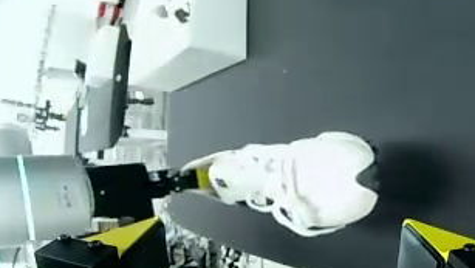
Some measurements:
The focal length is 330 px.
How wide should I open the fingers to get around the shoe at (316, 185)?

approx. 9.3 centimeters

